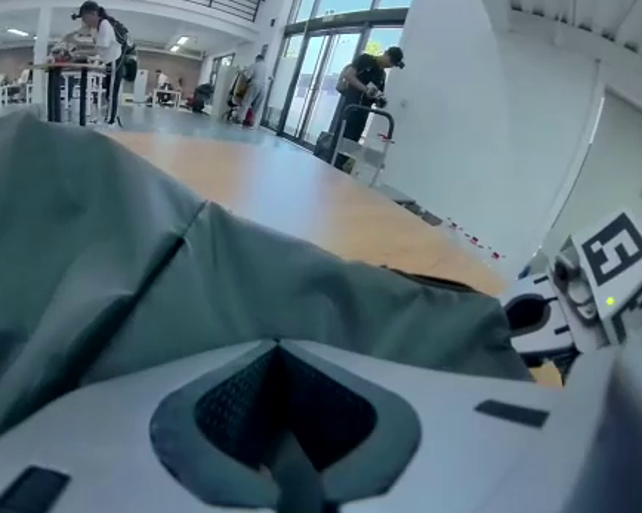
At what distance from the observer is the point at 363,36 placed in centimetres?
270.0

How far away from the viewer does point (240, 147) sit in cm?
63.2

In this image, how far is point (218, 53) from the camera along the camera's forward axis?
14.427ft

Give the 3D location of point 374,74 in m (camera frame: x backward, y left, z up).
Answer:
(-2.073, -0.709, 2.025)

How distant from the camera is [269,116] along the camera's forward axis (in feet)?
15.15

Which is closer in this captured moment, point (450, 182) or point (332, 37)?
point (450, 182)

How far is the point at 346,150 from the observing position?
1.91 metres

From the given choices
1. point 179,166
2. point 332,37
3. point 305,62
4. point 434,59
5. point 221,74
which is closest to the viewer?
point 179,166

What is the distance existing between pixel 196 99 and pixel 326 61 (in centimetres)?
389.3

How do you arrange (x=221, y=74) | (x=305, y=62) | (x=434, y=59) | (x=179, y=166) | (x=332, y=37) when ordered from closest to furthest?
1. (x=179, y=166)
2. (x=434, y=59)
3. (x=332, y=37)
4. (x=305, y=62)
5. (x=221, y=74)

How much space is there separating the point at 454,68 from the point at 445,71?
11.1cm

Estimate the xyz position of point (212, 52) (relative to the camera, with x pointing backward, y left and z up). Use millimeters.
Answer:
(-4362, 2916, 5969)

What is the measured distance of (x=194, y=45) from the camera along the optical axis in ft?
13.11

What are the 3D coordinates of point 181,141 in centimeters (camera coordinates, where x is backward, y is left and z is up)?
(-50.2, 39.3, 33.1)

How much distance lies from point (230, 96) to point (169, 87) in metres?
2.29

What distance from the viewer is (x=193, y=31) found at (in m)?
3.44

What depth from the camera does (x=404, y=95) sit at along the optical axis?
93.86 inches

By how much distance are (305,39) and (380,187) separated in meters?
3.86

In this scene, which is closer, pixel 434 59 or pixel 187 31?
pixel 434 59

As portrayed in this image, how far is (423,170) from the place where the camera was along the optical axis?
2479 millimetres

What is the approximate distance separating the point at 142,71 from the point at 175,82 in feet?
3.50

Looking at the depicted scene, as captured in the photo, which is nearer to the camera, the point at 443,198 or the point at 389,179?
the point at 443,198

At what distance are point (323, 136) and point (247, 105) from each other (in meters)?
2.59
